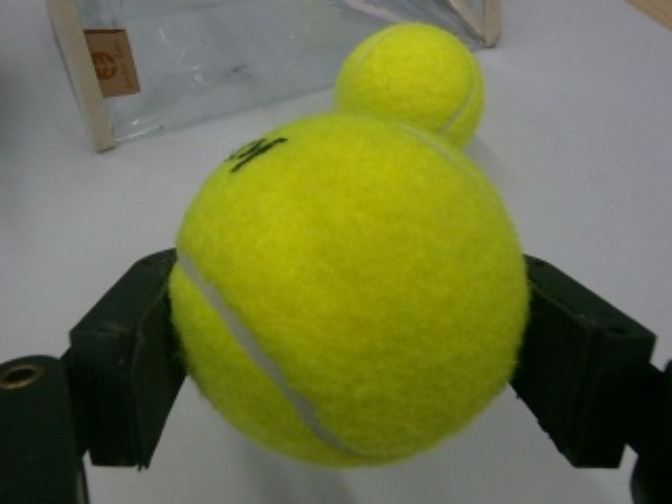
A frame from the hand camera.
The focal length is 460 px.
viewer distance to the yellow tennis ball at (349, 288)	2.5 inches
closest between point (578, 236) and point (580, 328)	Point (580, 328)
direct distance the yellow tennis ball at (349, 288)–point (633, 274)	7.8 inches
